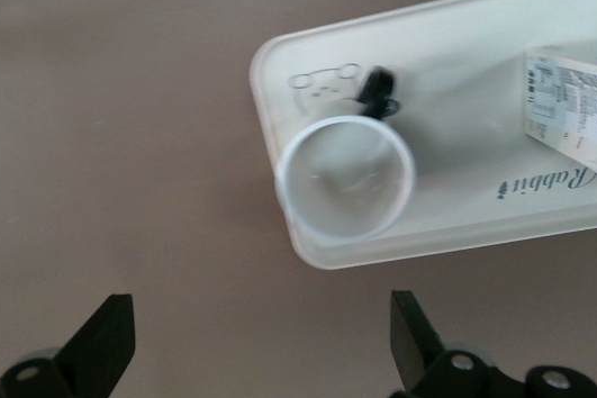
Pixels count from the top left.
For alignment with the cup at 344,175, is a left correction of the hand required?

No

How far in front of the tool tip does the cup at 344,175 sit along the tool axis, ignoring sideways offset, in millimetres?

232 millimetres

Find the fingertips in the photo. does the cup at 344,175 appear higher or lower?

Higher

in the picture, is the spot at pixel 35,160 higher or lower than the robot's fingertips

Higher

